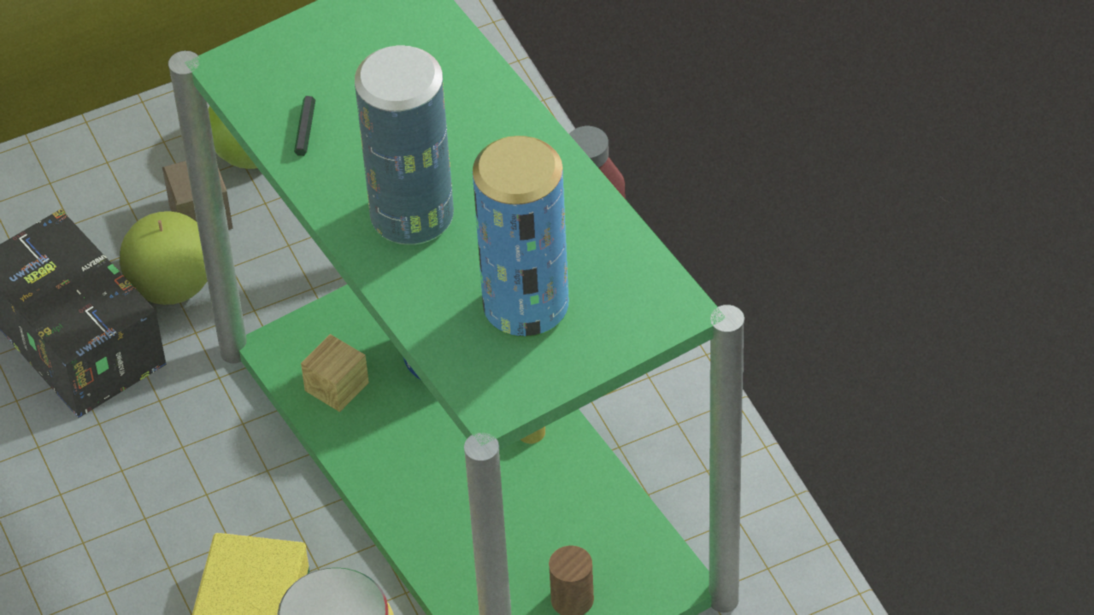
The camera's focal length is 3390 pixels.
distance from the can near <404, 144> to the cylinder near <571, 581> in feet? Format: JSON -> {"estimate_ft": 1.2}
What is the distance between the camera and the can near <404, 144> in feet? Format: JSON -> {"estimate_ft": 6.7}
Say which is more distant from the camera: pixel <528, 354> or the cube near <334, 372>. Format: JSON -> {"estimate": "cube near <334, 372>"}
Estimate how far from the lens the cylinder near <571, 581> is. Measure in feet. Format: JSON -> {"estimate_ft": 7.5}
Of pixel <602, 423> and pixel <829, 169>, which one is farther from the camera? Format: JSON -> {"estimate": "pixel <829, 169>"}
